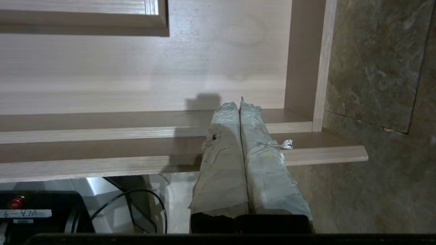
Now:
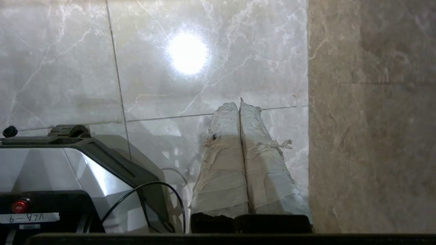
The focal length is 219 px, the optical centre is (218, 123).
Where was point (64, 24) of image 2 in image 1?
hidden
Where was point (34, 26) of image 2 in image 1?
hidden
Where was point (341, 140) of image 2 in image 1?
hidden
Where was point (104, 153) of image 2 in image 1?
hidden
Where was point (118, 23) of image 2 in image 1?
hidden
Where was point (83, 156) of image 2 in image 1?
hidden
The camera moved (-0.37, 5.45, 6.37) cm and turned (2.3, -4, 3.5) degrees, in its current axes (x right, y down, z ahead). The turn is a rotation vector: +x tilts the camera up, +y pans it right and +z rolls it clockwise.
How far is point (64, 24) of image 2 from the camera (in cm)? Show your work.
Same point in image 1: hidden, so can't triangulate
Depth ≈ 58.3 cm
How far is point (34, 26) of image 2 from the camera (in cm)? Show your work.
Same point in image 1: hidden, so can't triangulate
Depth ≈ 57.8 cm
